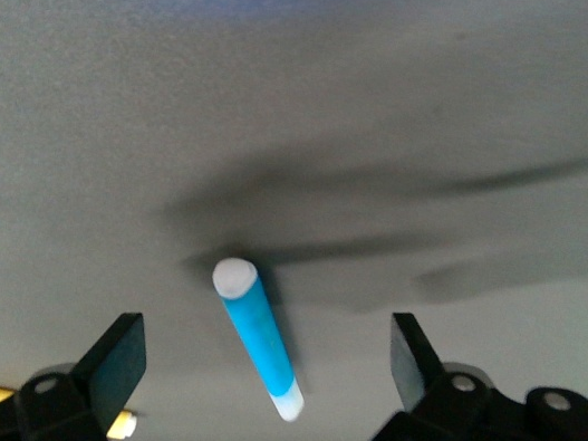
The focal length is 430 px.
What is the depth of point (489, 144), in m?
0.11
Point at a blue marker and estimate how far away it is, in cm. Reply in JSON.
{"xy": [238, 286], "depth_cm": 14.1}
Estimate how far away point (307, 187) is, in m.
0.12
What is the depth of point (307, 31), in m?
0.09
